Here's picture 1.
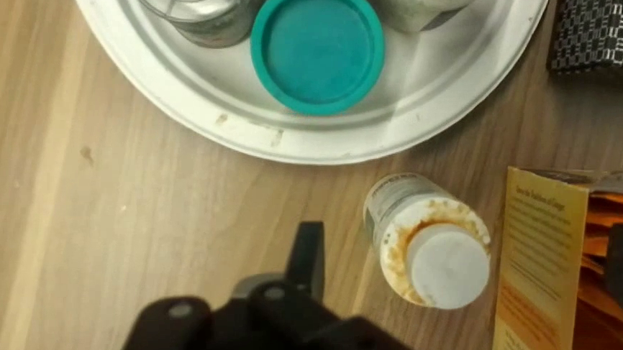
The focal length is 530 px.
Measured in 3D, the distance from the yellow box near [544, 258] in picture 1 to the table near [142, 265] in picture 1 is 18.8 centimetres.
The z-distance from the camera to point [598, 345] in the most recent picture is 21.1 centimetres.
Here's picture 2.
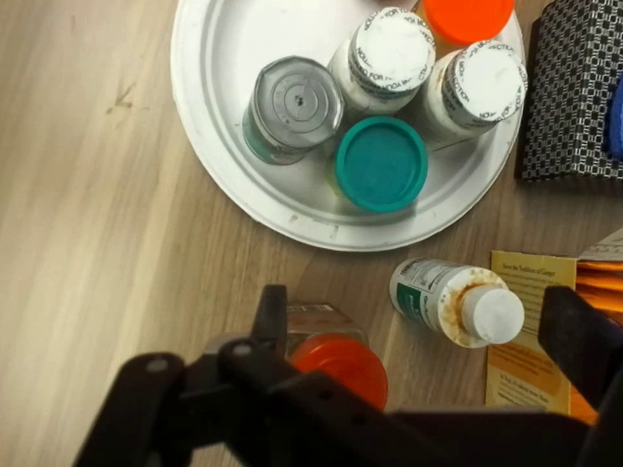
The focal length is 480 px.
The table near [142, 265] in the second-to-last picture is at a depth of 26.9 centimetres.
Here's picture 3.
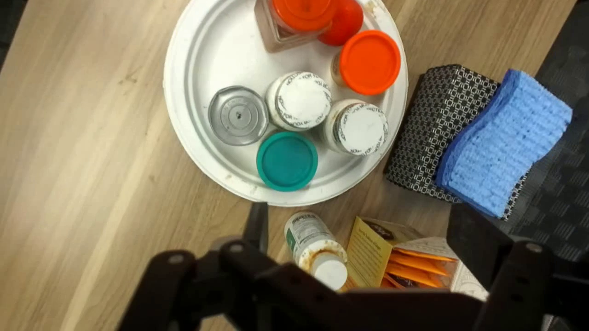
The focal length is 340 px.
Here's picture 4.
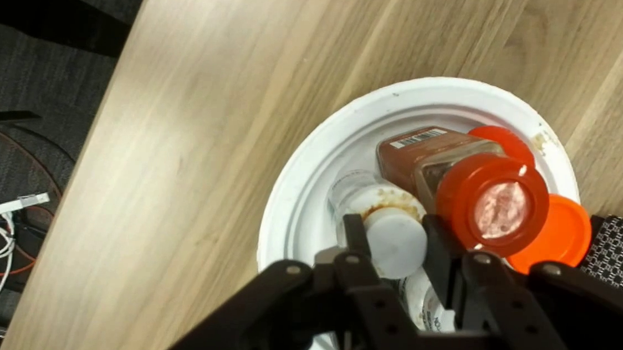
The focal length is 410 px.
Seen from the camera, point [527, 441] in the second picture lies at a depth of 8.6 centimetres.
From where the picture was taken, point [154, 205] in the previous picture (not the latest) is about 31.5 centimetres away.
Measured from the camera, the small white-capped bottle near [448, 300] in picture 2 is 23.5 centimetres away.
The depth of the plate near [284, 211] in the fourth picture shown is 24.5 centimetres.
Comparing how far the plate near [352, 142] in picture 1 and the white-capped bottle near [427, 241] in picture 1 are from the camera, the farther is the plate.
